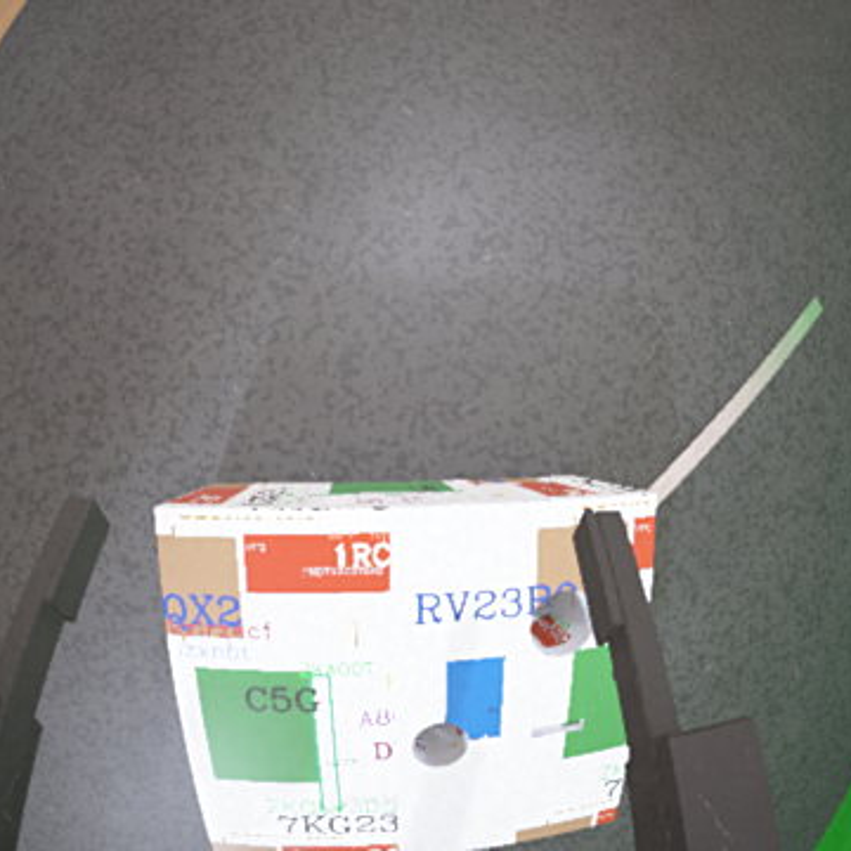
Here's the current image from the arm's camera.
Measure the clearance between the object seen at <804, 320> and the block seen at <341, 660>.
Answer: about 3.1 centimetres
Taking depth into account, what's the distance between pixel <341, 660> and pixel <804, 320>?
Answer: about 33.9 centimetres
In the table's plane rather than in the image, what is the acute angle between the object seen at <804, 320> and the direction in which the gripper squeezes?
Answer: about 39°
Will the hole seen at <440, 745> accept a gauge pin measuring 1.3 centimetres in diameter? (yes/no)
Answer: yes
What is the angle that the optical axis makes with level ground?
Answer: about 82°
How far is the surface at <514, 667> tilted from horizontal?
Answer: about 0°
